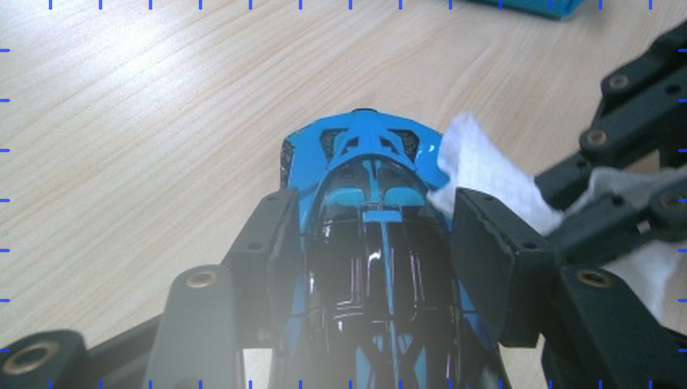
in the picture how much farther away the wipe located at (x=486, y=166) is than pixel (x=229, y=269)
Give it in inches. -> 1.4 in.
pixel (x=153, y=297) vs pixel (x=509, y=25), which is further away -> Pixel (x=509, y=25).
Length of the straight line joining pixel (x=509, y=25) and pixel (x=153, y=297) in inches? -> 9.5 in.
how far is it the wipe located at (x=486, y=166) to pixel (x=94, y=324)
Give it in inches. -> 5.3 in.
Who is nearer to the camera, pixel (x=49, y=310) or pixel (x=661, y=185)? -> Pixel (x=661, y=185).
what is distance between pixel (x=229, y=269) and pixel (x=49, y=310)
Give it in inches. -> 3.8 in.
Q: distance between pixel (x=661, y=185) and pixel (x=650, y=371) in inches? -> 3.0 in.
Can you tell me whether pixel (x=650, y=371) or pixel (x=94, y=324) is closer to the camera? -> Pixel (x=650, y=371).
